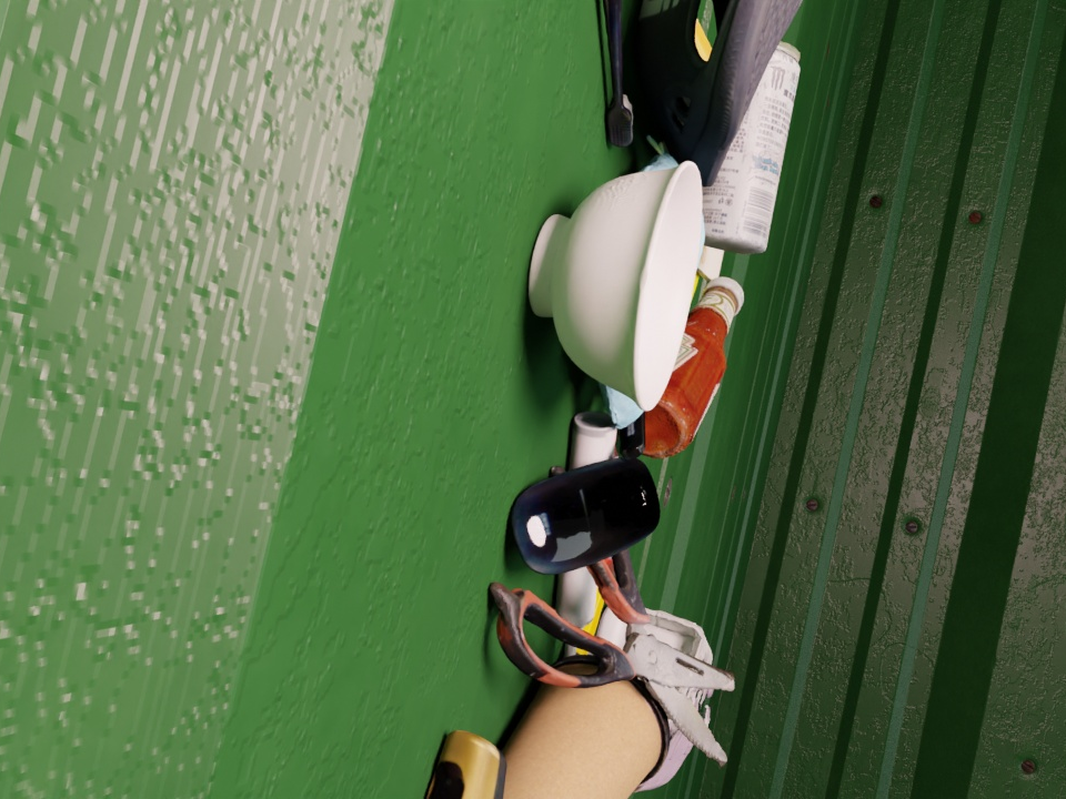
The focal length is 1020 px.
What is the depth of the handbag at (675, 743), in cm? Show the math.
Edge pixels: (604, 608), (656, 788)
Real span ≈ 16.1 cm
Apparent span = sqrt((656 - 604)^2 + (788 - 608)^2) = 187 px
Depth = focal length * real span / apparent span = 1020 * 16.1 / 187 = 87.8 cm
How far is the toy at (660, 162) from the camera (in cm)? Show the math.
Edge pixels: (673, 157), (621, 429)
Real span ≈ 16.5 cm
Apparent span = sqrt((673 - 621)^2 + (429 - 157)^2) = 277 px
Depth = focal length * real span / apparent span = 1020 * 16.5 / 277 = 60.8 cm
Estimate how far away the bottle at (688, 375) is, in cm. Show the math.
Edge pixels: (736, 281), (637, 454)
Real span ≈ 15.0 cm
Apparent span = sqrt((736 - 637)^2 + (454 - 281)^2) = 199 px
Depth = focal length * real span / apparent span = 1020 * 15.0 / 199 = 76.9 cm
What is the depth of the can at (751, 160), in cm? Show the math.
Edge pixels: (781, 42), (741, 253)
Real span ≈ 15.6 cm
Apparent span = sqrt((781 - 741)^2 + (253 - 42)^2) = 215 px
Depth = focal length * real span / apparent span = 1020 * 15.6 / 215 = 74.0 cm
